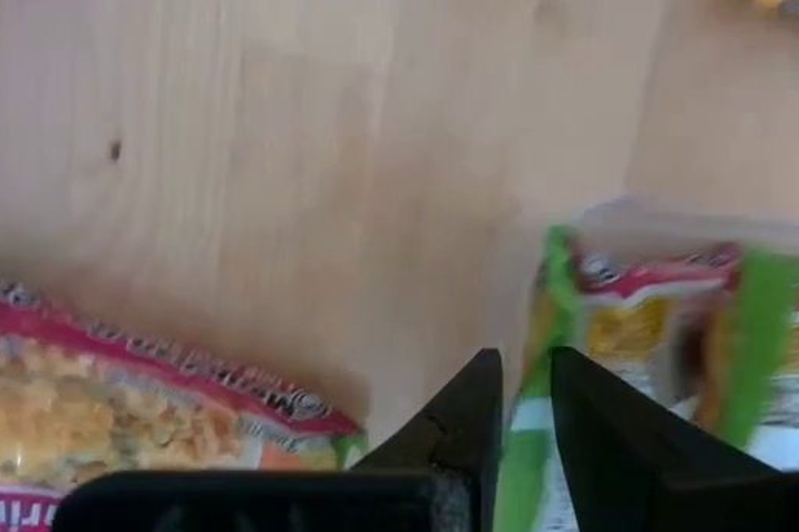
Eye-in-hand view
Q: To point my fingers straight at the packet @ (107, 401), up or down in my image?
A: That's a move down.
Q: gripper has to go right for the packet @ (107, 401)?
A: nope
Q: Compute the depth of the packet @ (107, 401) in camera coordinates. I need it in centimetres.
A: Estimated at 14.3 centimeters.
